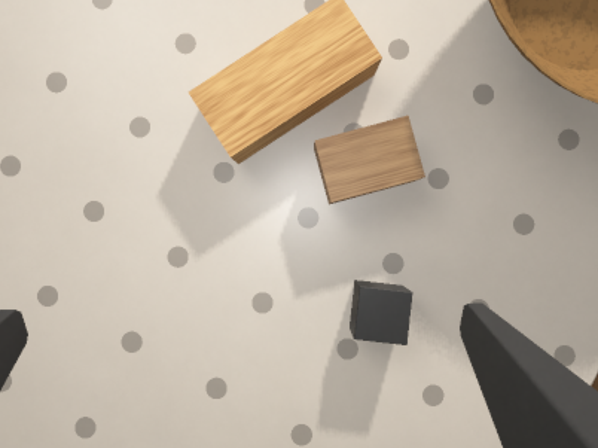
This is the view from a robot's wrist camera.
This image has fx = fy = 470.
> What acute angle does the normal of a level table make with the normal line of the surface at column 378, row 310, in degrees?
0°
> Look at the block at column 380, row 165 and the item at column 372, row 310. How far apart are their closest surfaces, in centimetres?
4.3 centimetres
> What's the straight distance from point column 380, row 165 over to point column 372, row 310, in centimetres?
7.0 centimetres
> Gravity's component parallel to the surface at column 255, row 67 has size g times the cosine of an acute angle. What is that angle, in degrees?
90°
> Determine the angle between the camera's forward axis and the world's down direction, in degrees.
1°
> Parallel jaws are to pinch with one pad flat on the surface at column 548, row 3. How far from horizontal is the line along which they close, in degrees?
90°
